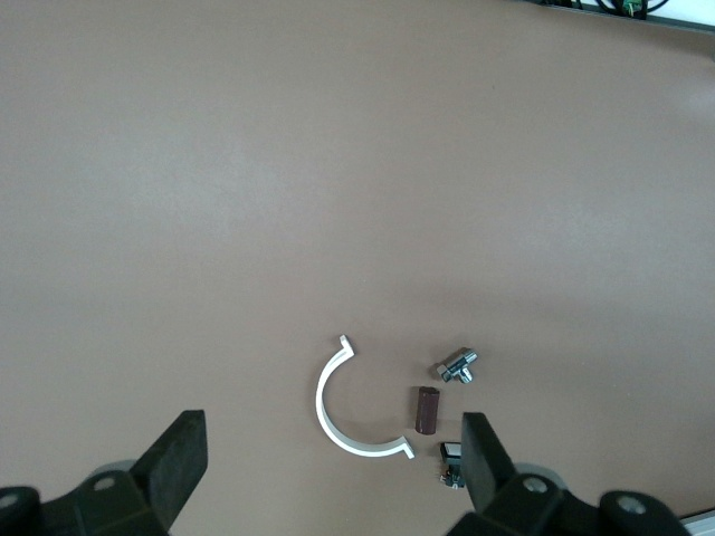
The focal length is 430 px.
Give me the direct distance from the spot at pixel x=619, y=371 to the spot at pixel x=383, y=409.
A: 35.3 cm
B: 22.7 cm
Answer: A
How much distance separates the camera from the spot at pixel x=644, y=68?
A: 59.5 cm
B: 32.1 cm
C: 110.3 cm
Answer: A
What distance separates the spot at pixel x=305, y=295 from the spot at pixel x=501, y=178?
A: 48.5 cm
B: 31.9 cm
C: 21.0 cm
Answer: B
